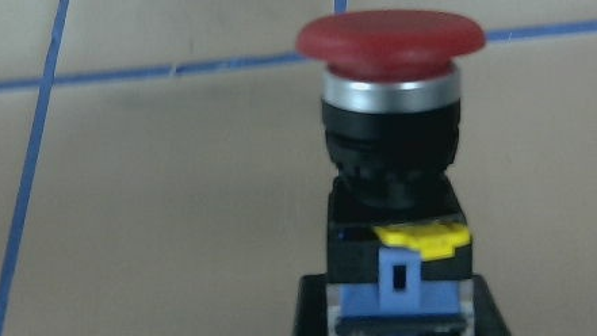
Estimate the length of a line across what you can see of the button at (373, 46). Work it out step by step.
True size ≈ 3.8 cm
Endpoints: (295, 46), (483, 46)
Apparent size = 483 - 295 = 188 px
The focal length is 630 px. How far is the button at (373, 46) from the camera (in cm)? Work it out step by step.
Depth = focal length * true size / apparent size = 630 * 3.8 / 188 = 12.7 cm
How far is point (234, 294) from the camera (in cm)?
40.4
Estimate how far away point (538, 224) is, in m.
0.394
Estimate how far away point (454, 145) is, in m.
0.128
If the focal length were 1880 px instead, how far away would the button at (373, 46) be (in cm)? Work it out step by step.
Depth = focal length * true size / apparent size = 1880 * 3.8 / 188 = 38.0 cm
